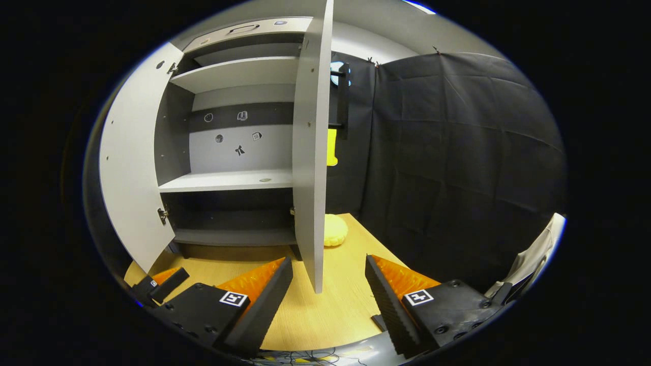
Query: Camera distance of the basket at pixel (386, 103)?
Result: basket not found
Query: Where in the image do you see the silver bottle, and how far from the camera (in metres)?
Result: silver bottle not visible
Query: Camera distance of the spot at (389, 244)?
Result: 1.036 m
Query: dist the spot at (363, 133) to the table at pixel (325, 310)?
Result: 1.152 m
